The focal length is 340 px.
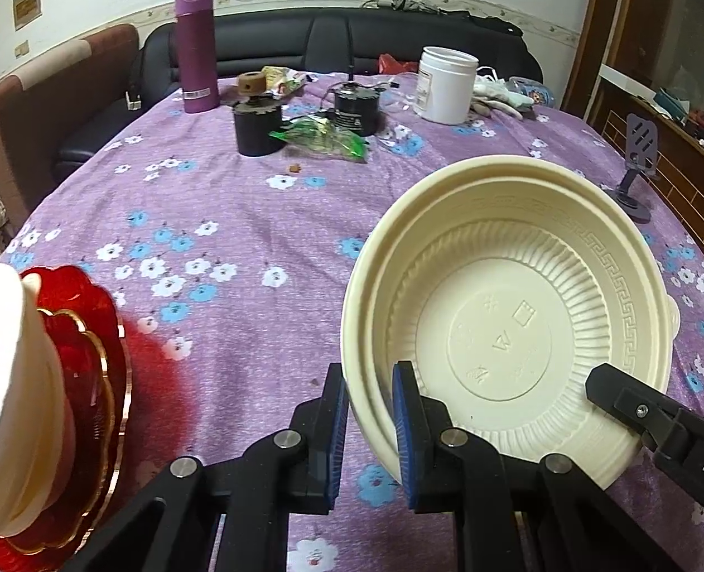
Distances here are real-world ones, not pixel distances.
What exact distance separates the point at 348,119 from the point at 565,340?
35.0cm

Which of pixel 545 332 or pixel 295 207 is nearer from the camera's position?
pixel 545 332

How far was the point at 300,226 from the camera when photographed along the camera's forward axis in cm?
28.0

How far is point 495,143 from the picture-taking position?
0.421m

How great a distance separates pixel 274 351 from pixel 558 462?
17.1 cm

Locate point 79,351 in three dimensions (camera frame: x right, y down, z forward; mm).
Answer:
(-172, 41, 163)

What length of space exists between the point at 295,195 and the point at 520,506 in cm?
29.6

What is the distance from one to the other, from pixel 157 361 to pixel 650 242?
0.521 meters

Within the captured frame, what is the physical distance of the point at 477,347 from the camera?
151 millimetres

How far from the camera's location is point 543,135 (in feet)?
1.490

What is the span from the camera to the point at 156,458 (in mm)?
146

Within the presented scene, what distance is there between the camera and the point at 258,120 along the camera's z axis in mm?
332

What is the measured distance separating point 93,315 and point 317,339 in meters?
0.143

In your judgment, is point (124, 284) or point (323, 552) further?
point (124, 284)

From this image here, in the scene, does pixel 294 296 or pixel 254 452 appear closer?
pixel 254 452

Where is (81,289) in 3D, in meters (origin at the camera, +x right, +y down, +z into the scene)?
(-0.171, 0.003, 0.168)

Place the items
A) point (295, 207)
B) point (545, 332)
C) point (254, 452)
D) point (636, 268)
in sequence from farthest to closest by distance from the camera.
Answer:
point (295, 207) → point (545, 332) → point (636, 268) → point (254, 452)

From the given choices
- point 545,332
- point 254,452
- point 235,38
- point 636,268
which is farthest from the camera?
point 235,38

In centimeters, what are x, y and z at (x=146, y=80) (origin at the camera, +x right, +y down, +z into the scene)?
(-94.6, -92.3, 114.6)

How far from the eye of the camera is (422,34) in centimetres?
114.1

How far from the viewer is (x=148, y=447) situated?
5.89 inches

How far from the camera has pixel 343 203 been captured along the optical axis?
30.1 cm

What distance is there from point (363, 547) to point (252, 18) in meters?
1.674
